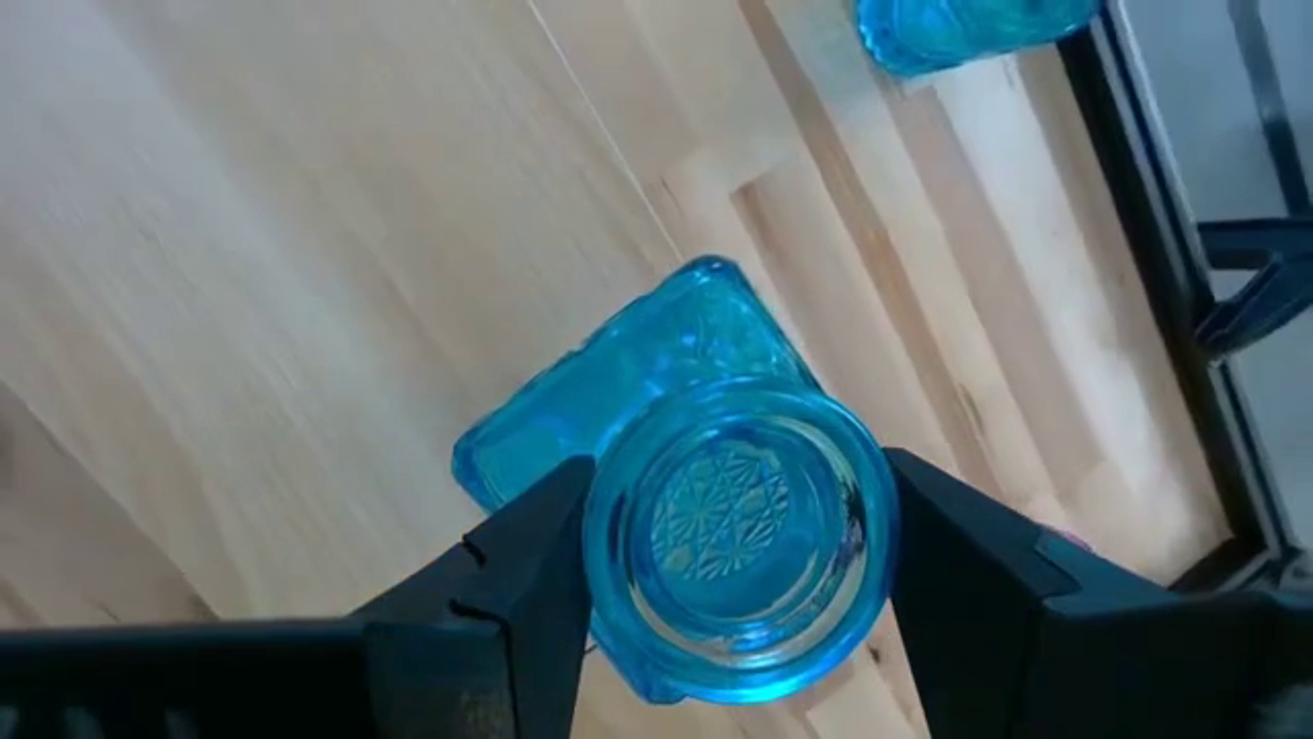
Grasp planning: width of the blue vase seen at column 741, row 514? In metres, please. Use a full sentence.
The true width of the blue vase seen at column 741, row 514 is 0.042m.
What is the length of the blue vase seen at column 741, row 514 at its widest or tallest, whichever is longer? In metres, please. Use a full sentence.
The maximum extent of the blue vase seen at column 741, row 514 is roughly 0.065m.
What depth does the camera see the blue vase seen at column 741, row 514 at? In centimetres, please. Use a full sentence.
The camera is separated from the blue vase seen at column 741, row 514 by 9.5cm.
